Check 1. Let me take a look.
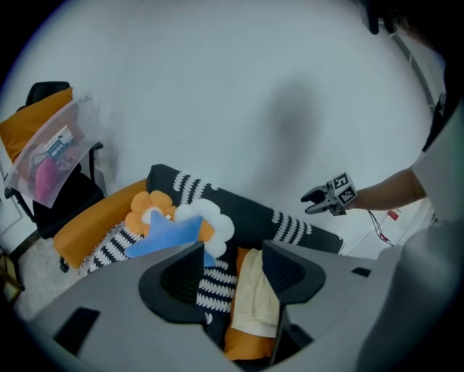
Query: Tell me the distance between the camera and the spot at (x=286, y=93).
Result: 40.5 centimeters
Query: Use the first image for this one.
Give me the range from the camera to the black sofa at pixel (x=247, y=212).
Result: 60.3 centimeters
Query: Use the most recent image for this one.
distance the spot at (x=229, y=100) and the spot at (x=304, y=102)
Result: 37.1 centimeters
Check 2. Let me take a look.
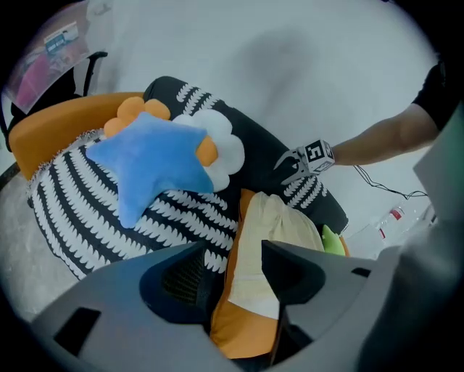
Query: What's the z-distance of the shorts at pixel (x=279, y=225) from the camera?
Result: 29.3 centimeters
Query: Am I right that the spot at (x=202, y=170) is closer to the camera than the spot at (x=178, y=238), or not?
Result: Nope
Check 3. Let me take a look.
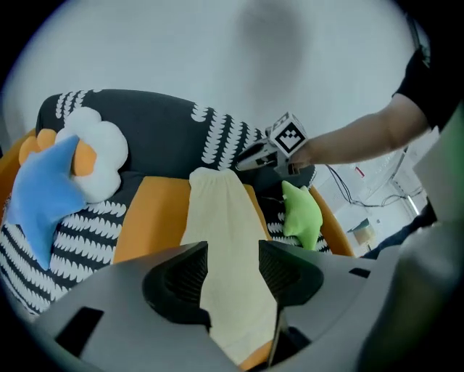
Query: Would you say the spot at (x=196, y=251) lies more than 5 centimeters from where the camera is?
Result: Yep
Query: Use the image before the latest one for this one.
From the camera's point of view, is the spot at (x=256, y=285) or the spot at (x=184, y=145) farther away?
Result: The spot at (x=184, y=145)
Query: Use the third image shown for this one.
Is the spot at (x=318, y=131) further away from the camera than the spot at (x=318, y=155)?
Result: Yep
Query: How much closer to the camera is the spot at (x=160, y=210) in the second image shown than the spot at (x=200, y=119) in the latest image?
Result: 6.1 centimeters
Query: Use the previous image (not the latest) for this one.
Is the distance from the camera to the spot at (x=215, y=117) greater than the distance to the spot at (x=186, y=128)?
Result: Yep
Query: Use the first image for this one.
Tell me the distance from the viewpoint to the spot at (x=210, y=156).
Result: 57.7 centimeters
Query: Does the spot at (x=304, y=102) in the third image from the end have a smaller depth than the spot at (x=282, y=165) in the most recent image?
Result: Nope
